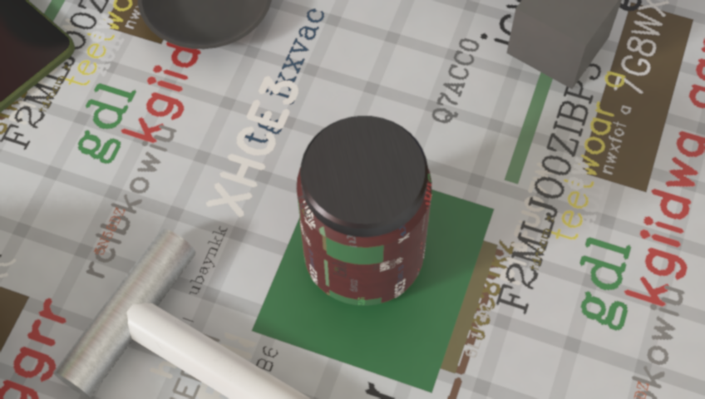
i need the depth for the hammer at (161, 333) Roughly 66.8 cm.
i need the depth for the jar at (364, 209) Roughly 60.4 cm.
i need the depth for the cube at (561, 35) Roughly 73.1 cm.
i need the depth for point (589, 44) Roughly 73.6 cm.
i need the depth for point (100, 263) Roughly 71.7 cm.
